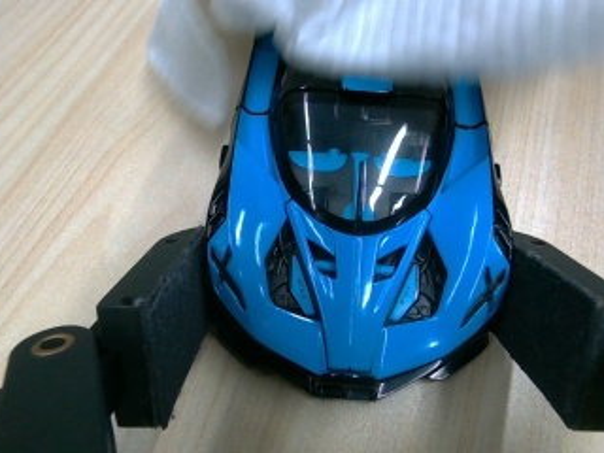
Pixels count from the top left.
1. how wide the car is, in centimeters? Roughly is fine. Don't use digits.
Six centimetres.
